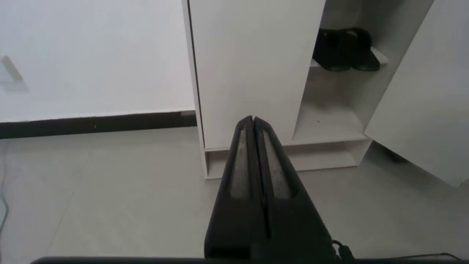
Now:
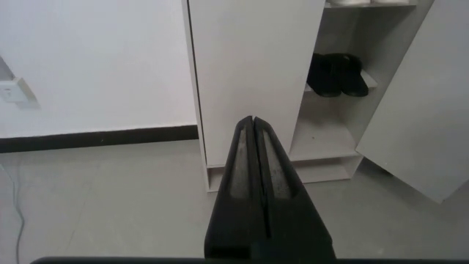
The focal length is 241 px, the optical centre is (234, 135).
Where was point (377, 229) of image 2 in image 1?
[387, 217]
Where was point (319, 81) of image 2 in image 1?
[326, 56]
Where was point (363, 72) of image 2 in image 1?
[373, 49]
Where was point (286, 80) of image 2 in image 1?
[291, 49]
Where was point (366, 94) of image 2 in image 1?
[378, 69]
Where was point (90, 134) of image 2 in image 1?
[82, 120]
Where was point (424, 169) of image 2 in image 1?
[440, 150]
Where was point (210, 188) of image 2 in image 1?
[209, 175]
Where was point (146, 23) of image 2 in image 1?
out of view
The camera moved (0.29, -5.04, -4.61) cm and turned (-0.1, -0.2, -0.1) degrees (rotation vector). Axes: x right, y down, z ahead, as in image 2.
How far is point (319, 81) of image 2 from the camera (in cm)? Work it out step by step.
Match in image 1: (326, 56)
Lens distortion: small
Without the rotation = (326, 56) rotated by (0.1, 0.2, 0.1) degrees = (327, 56)
Parallax in y = 56 − 81 = -25 px
Pixels from centre = 56 − 135 = -79 px
Depth = (focal length × move down − pixels from centre × move ahead) / parallax = (241 × (-5.04) − (-79) × (-4.61)) / (-25) = (-1214.64 − 364.19) / (-25) = -1578.83 / (-25) = 63.2 cm
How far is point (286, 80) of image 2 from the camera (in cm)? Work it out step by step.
Match in image 1: (291, 49)
Lens distortion: small
Without the rotation = (291, 49) rotated by (0.1, 0.2, 0.1) degrees = (292, 49)
Parallax in y = 49 − 80 = -31 px
Pixels from centre = 49 − 135 = -86 px
Depth = (focal length × move down − pixels from centre × move ahead) / parallax = (241 × (-5.04) − (-86) × (-4.61)) / (-31) = (-1214.64 − 396.46) / (-31) = -1611.1 / (-31) = 52.0 cm
